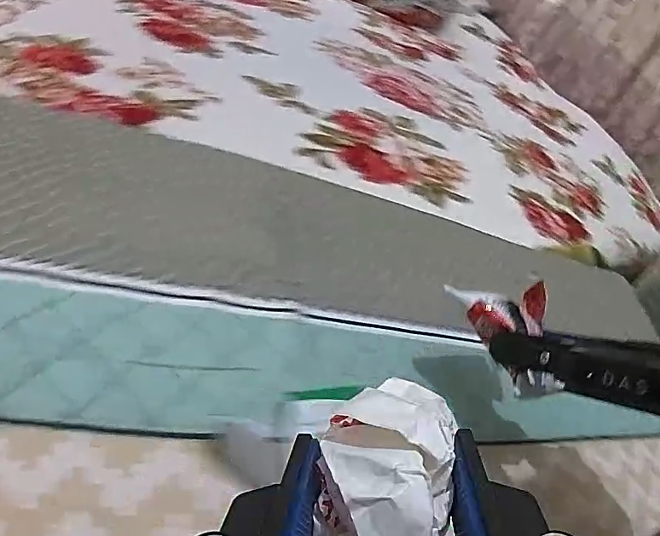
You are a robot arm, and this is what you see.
From the camera, how far is the spot at [284, 32], in meters? Roughly is fine. about 0.89 m
What's the z-distance of the spot at [286, 307] from the camera, in meters? Roughly is fine. about 0.31 m
From the camera, how far is the spot at [103, 95], in meters? Roughly is fine. about 0.51 m
